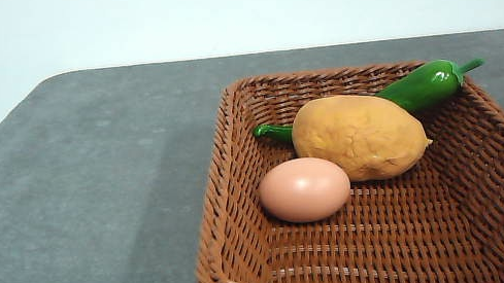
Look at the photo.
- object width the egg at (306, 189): 0.059 m
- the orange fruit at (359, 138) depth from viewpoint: 0.318 m
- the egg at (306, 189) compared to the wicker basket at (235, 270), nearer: The wicker basket
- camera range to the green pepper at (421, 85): 0.358 m
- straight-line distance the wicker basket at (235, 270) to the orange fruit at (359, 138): 0.142 m
